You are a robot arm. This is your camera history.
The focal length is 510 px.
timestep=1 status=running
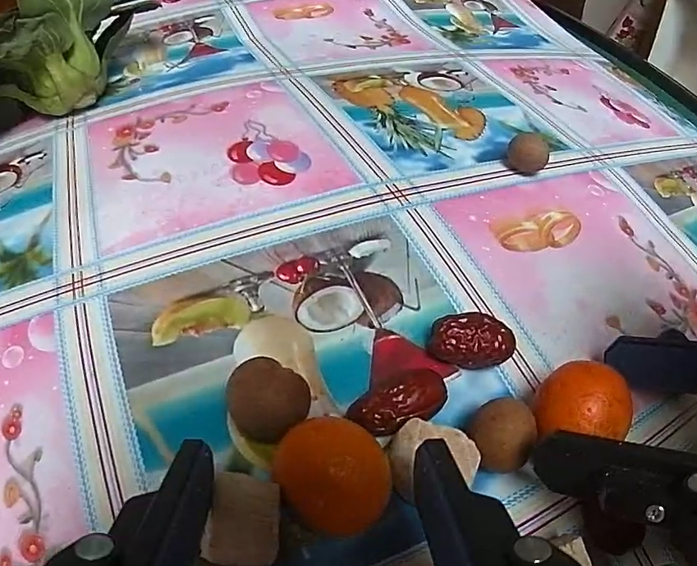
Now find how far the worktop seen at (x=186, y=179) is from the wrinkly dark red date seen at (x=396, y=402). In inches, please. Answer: around 6.1in
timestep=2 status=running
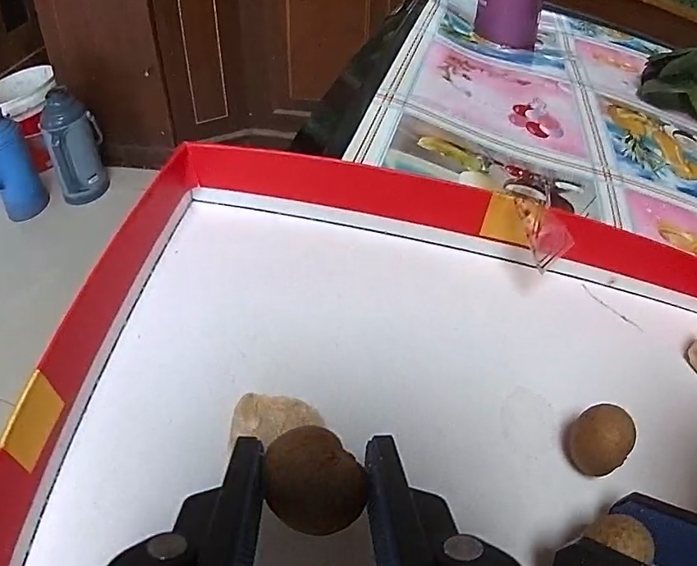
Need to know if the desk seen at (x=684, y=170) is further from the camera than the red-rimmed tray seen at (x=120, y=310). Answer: yes
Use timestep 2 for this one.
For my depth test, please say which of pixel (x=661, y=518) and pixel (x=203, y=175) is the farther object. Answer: pixel (x=203, y=175)
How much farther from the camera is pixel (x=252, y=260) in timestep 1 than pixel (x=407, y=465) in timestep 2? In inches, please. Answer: 2.2in
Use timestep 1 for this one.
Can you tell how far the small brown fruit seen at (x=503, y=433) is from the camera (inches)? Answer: around 5.4in
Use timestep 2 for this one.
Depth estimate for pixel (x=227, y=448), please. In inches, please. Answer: around 5.5in
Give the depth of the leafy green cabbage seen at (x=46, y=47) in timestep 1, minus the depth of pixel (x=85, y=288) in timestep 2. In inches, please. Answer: 3.7in
